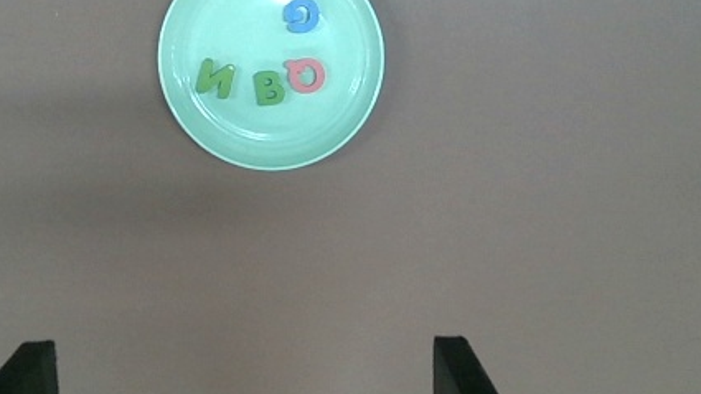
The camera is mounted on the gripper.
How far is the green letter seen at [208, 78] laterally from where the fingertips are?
It comes to 5.7 centimeters left.
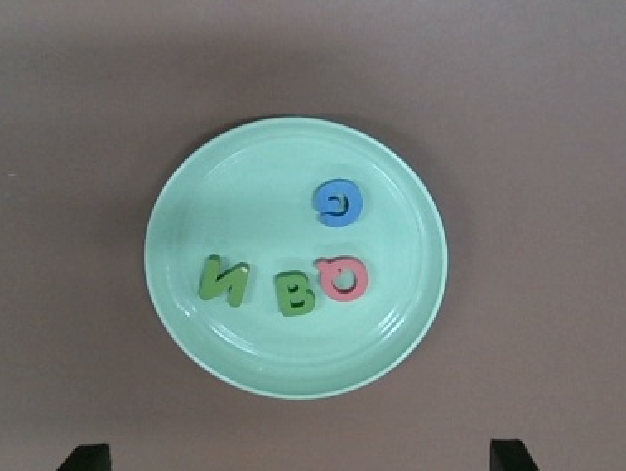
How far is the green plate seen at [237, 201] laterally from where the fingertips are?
It comes to 5.7 centimeters left.
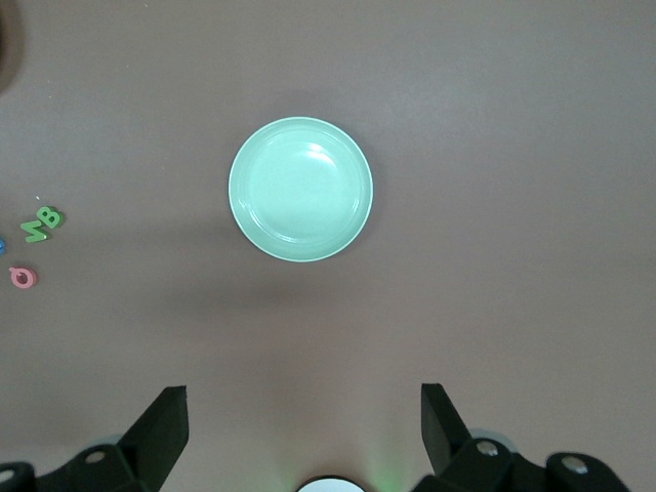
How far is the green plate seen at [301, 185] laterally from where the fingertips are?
It comes to 2.5 centimeters left.
